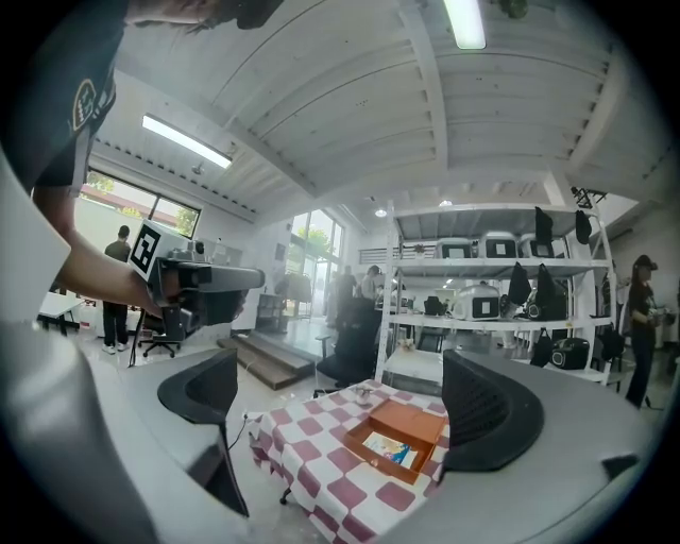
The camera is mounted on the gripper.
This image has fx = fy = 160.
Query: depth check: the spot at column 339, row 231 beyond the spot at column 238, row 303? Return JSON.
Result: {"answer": true}
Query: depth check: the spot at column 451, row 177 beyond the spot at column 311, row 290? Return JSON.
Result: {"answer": false}
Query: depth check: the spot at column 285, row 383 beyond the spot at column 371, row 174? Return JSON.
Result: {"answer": false}
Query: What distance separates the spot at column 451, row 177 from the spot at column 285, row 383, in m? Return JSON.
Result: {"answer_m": 3.16}
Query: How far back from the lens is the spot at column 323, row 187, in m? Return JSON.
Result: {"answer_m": 2.44}
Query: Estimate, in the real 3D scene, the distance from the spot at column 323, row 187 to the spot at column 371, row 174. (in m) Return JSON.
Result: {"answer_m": 0.81}
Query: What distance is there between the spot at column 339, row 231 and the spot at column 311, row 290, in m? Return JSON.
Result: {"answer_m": 2.56}
